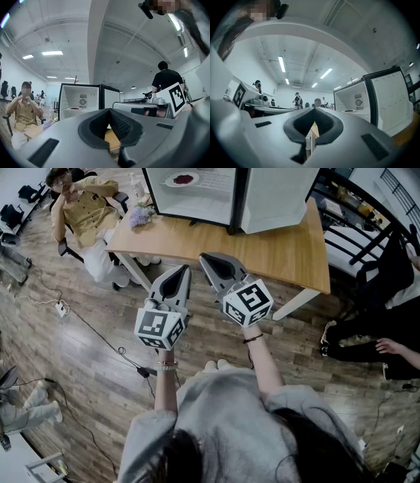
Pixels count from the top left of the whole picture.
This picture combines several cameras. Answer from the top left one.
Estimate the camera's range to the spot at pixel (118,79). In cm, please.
Approximately 505 centimetres
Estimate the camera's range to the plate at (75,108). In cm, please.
Approximately 49 centimetres
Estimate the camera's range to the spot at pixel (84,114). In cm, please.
Approximately 8 centimetres
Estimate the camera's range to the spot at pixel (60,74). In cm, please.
Approximately 466 centimetres
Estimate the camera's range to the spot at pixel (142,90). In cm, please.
Approximately 571 centimetres
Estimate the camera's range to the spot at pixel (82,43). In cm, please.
Approximately 216 centimetres
